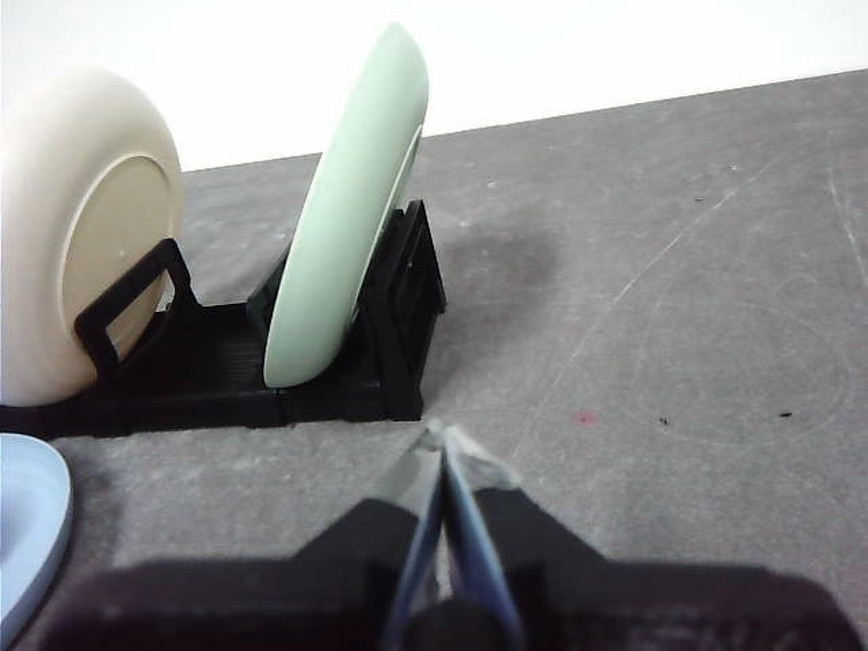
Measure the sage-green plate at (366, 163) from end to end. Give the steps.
Physical span ≈ 17.4 cm
Endpoints: (279, 386), (413, 43)
Apparent span = √((413 - 279)² + (386 - 43)²) = 368 px
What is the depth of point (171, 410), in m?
0.352
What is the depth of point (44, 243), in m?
0.287
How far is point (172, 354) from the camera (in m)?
0.412
